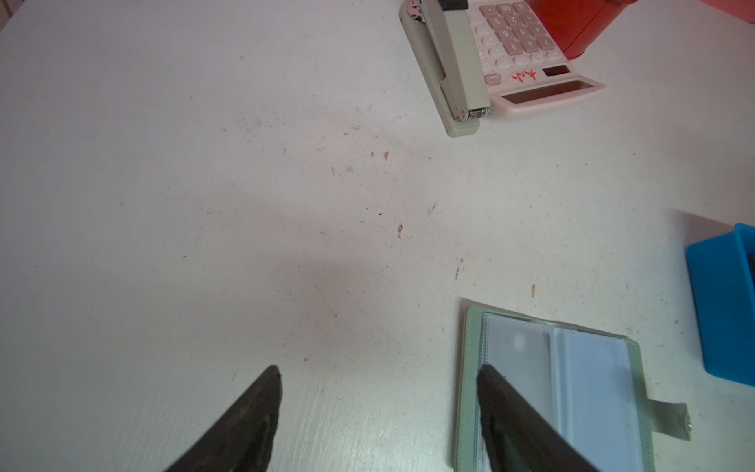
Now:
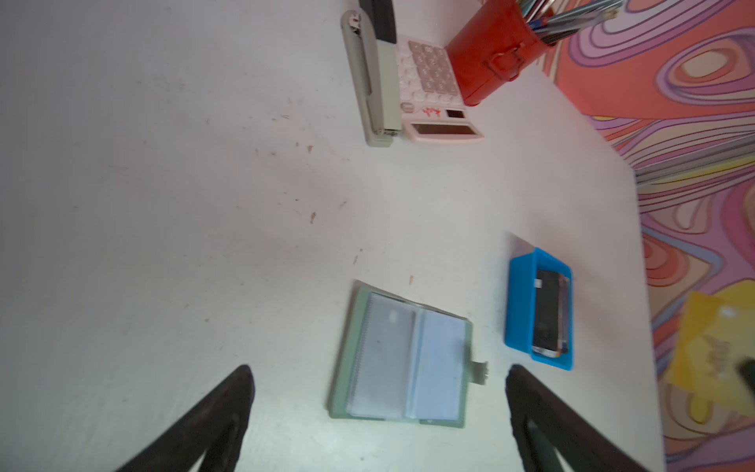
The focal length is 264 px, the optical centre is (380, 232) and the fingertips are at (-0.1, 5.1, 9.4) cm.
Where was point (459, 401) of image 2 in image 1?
[641, 461]
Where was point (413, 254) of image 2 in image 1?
[529, 256]
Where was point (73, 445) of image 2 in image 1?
out of view
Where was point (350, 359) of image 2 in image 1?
[471, 401]
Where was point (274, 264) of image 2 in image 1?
[365, 290]
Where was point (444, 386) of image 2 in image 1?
[613, 436]
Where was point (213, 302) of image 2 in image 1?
[309, 338]
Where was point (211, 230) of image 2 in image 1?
[299, 261]
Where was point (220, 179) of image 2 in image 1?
[302, 207]
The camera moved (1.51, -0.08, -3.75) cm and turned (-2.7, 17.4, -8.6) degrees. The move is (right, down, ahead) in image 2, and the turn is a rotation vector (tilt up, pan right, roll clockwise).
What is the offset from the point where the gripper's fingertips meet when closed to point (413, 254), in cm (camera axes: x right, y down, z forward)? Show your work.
Same point in image 1: (529, 256)
Lens distortion: small
Without the rotation = (529, 256) rotated by (2.7, -17.4, 8.6) degrees = (433, 255)
Shift in x = 433 - 413 = 20 px
Pixels from centre = 433 - 380 = 53 px
Depth = (focal length × move right - pixels from centre × move ahead) / shift = (264 × 1.51 - 53 × (-3.75)) / 20 = (398.64 - (-198.75)) / 20 = 597.39 / 20 = 29.9 cm
Right of the camera ≈ 3.7 cm
Down from the camera ≈ 2.3 cm
Offset = (right, down, depth) - fingertips = (3.7, 2.3, 29.9) - (-0.1, 5.1, 9.4) = (3.8, -2.8, 20.5) cm
Between the fingers? no
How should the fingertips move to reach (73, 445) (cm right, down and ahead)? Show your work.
Same point in image 1: out of view, so can't triangulate
Estimated depth ≈ 15.2 cm
Right of the camera ≈ -17.7 cm
Down from the camera ≈ 11.5 cm
Offset = (right, down, depth) - fingertips = (-17.7, 11.5, 15.2) - (-0.1, 5.1, 9.4) = (-17.6, 6.4, 5.8) cm
Between the fingers? no
